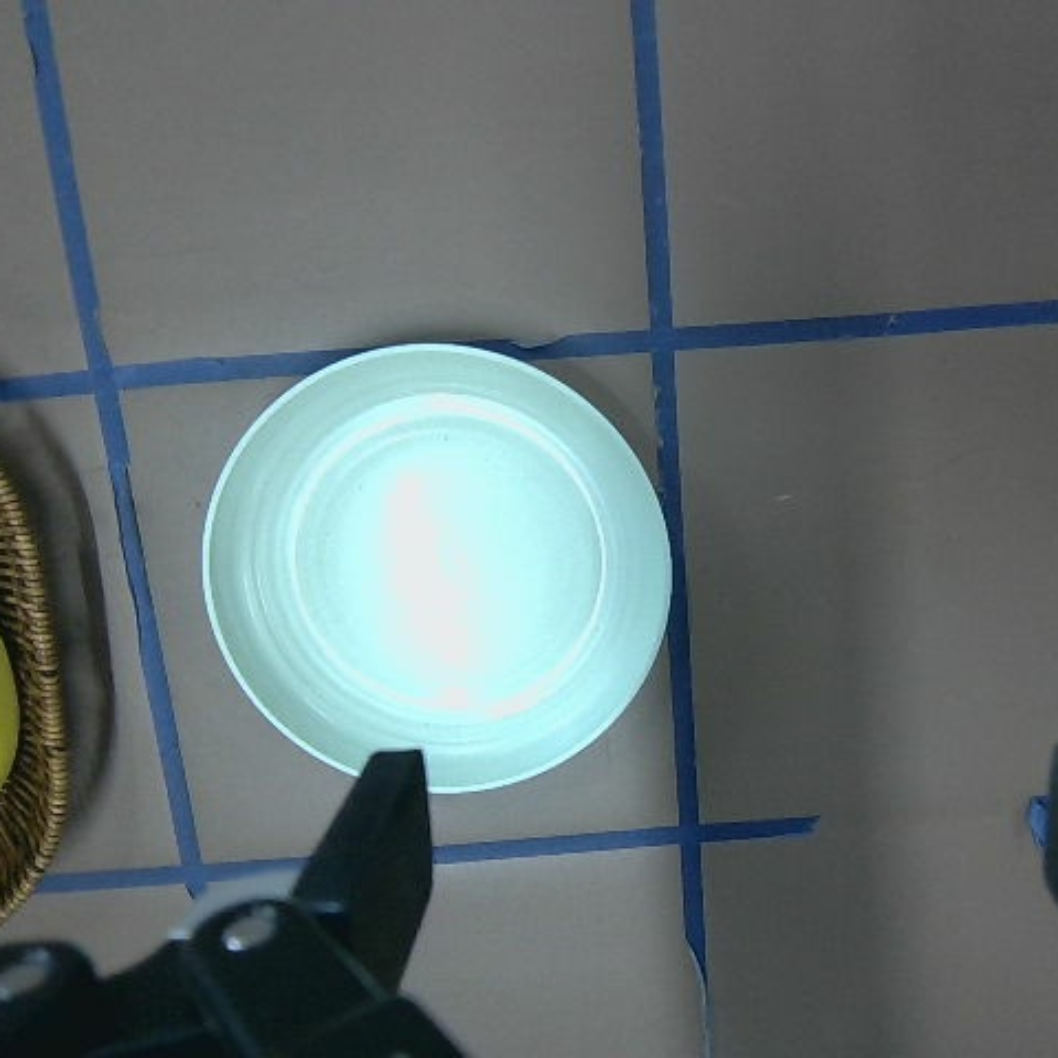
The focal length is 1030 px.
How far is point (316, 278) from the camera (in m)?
0.43
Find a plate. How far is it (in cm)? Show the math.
Position in the image: (439, 571)
Opposite edges: (207, 517), (666, 614)
Size in pixels = √((666 − 207)² + (614 − 517)²) = 469 px
Actual size ≈ 19.8 cm
Distance from the camera = focal length × actual size ÷ size in pixels = 1030 × 19.8 ÷ 469 = 43.5 cm
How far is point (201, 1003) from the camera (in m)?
0.09
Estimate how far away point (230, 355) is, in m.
0.44
